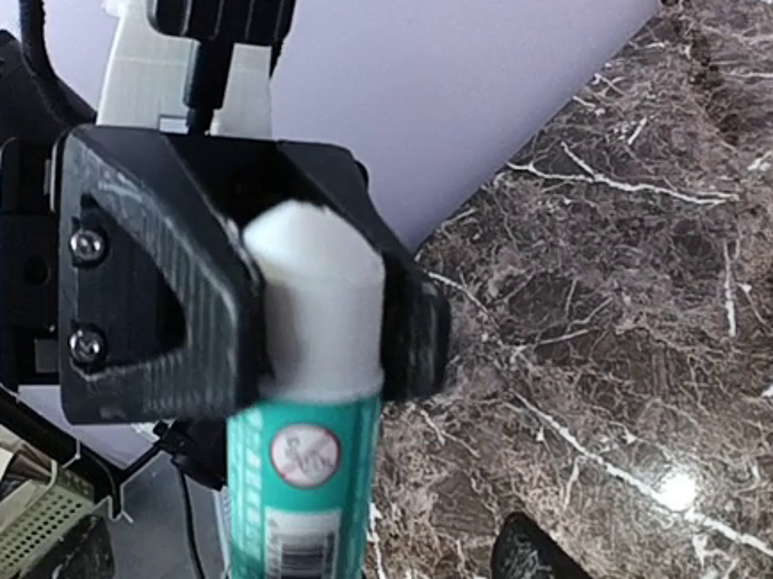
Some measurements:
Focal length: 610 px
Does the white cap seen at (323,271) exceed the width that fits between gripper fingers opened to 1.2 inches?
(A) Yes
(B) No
(B) No
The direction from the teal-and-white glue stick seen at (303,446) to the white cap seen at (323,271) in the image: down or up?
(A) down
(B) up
(B) up
